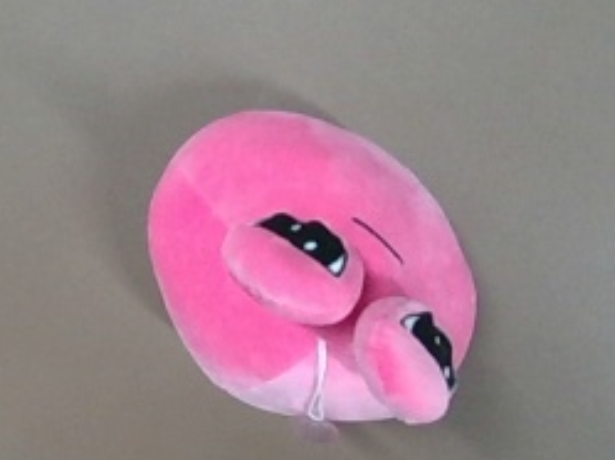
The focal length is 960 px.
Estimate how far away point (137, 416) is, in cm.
62.5
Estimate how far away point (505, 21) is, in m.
0.548
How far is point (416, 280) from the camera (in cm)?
47.4
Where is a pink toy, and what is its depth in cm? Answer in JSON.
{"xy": [312, 265], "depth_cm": 40.5}
